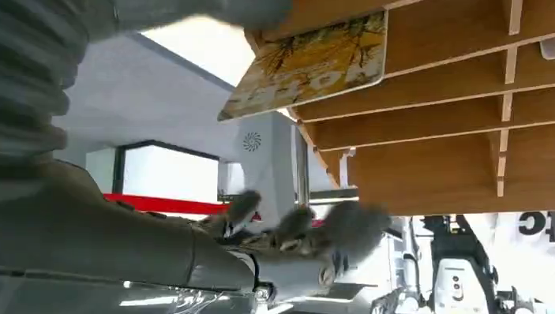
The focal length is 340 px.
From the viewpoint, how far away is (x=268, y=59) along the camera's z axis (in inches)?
5.42

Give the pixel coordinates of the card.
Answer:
(312, 65)

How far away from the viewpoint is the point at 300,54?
129 mm

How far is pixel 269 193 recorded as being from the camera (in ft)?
4.778

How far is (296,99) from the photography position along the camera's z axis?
0.102 metres
